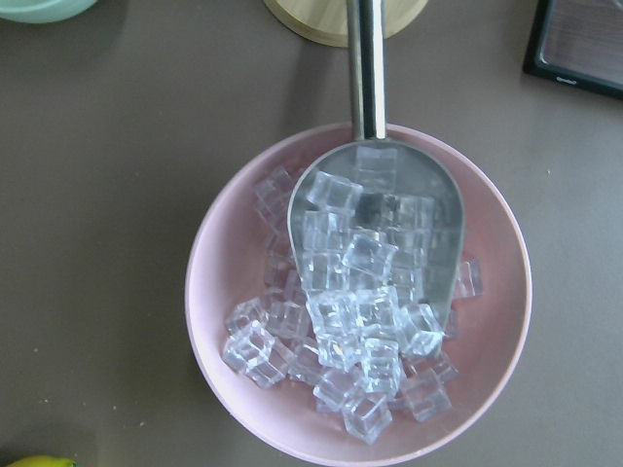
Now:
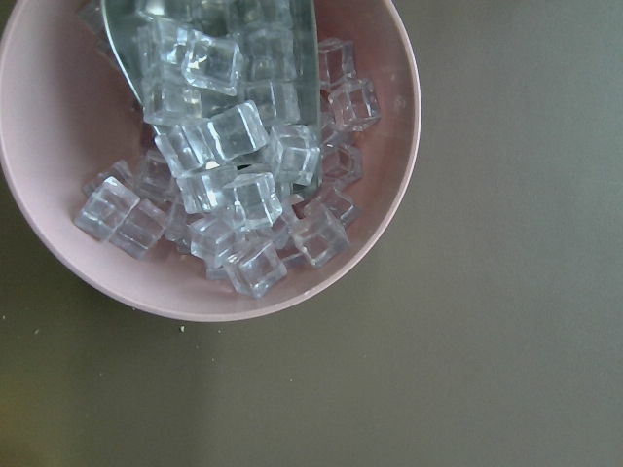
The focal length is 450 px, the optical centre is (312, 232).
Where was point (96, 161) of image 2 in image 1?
[233, 293]
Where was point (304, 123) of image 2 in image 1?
[426, 300]
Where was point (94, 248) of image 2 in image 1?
[233, 380]
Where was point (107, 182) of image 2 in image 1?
[253, 326]
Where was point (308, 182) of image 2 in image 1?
[426, 353]
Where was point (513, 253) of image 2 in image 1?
[565, 404]
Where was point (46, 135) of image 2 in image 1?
[211, 282]
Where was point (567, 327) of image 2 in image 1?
out of view
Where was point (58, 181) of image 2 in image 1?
[213, 320]
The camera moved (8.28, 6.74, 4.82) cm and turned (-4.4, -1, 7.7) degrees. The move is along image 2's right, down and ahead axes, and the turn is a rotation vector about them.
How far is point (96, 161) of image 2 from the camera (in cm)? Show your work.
In image 1: (233, 293)
Lens distortion: small
With the camera's turn undone = (233, 293) rotated by (4.4, 1, -7.7) degrees = (248, 267)
Disparity in x = 248 - 96 = 152 px
Pixels from centre = 248 - 312 = -64 px
Depth = (focal length * move right - pixels from centre * move ahead) / disparity = (450 * 8.28 - (-64) * 4.82) / 152 = (3726 - (-308.48)) / 152 = 4034.48 / 152 = 26.5 cm
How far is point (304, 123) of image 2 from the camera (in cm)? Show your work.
In image 1: (426, 300)
Lens distortion: small
With the camera's turn undone = (426, 300) rotated by (4.4, 1, -7.7) degrees = (439, 249)
Disparity in x = 439 - 304 = 135 px
Pixels from centre = 439 - 312 = 127 px
Depth = (focal length * move right - pixels from centre * move ahead) / disparity = (450 * 8.28 - 127 * 4.82) / 135 = (3726 - 612.14) / 135 = 3113.86 / 135 = 23.1 cm
